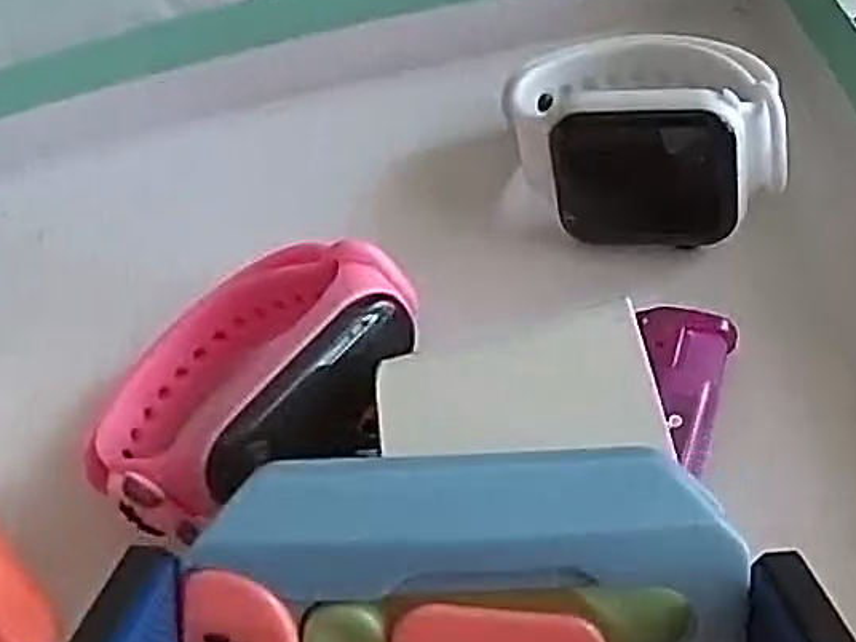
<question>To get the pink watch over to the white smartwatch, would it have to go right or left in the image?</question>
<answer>Right</answer>
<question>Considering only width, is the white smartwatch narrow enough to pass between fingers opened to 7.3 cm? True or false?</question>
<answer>True</answer>
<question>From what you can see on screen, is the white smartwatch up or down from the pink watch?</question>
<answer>Up</answer>
